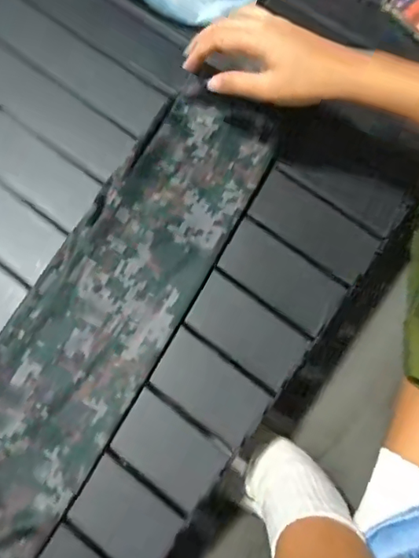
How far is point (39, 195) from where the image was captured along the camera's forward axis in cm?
45.7

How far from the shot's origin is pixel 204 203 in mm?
461

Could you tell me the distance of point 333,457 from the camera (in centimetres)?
47.8

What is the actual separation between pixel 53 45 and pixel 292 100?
0.278m

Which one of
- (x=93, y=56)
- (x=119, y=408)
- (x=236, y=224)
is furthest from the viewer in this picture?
(x=93, y=56)

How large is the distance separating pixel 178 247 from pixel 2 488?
9.39 inches

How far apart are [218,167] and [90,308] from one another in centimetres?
17.7

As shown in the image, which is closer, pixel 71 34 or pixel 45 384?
pixel 45 384

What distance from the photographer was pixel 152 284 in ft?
1.423

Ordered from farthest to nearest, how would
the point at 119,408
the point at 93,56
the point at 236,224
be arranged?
the point at 93,56 → the point at 236,224 → the point at 119,408

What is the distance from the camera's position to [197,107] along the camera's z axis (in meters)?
0.481

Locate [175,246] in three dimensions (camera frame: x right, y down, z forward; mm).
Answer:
(-31, -30, 449)

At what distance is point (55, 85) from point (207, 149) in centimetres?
17.5

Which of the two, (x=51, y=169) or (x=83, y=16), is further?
(x=83, y=16)

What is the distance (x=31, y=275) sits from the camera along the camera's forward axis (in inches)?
17.14

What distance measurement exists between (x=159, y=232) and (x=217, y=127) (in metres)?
0.117

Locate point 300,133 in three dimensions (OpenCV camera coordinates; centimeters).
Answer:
(8.4, -13.7, 47.5)

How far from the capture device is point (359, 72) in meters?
0.390

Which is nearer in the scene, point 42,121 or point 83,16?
point 42,121

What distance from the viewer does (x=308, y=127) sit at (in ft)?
1.555

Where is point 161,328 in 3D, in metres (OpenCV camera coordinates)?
(-0.041, 0.040, 0.417)

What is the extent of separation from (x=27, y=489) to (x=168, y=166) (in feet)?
0.978

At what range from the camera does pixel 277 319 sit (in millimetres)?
447
